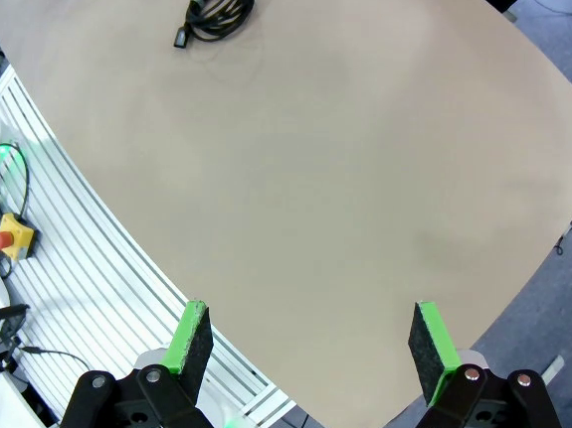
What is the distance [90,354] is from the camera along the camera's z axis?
0.63 meters

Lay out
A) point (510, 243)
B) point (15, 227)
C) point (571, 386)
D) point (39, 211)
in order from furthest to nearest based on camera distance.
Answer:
1. point (571, 386)
2. point (39, 211)
3. point (15, 227)
4. point (510, 243)

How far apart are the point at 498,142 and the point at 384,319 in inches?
10.59

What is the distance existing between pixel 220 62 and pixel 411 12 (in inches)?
10.65

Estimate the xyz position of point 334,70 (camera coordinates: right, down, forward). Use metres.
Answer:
(0.061, -0.184, 0.433)

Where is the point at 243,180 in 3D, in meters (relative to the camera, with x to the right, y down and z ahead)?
(-0.053, -0.042, 0.443)

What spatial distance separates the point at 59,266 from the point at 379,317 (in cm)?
63.0

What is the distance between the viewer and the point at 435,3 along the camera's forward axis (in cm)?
41.8

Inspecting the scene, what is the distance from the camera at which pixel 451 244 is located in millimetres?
407

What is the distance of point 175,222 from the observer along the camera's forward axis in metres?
0.45

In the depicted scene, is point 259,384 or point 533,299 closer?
point 259,384

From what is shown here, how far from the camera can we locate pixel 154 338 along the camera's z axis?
0.61 metres

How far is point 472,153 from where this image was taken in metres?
0.41

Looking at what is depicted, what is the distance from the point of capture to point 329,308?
42.4 cm

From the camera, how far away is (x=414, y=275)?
1.353 feet

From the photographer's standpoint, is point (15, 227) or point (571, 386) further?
point (571, 386)

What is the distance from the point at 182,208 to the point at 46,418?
27.96 inches

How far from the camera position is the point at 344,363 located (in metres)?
0.42

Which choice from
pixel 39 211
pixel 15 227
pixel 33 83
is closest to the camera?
pixel 33 83

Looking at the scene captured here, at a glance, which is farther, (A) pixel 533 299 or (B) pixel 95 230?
(A) pixel 533 299

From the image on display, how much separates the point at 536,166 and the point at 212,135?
429mm

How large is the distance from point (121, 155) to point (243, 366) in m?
0.40

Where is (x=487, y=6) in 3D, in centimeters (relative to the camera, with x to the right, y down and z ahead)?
(29.1, -30.6, 40.6)
